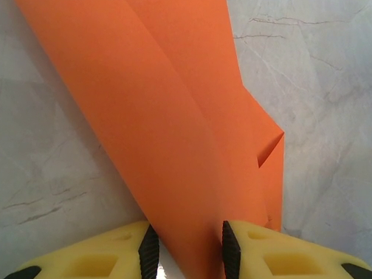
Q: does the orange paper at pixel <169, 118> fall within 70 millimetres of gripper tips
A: Yep
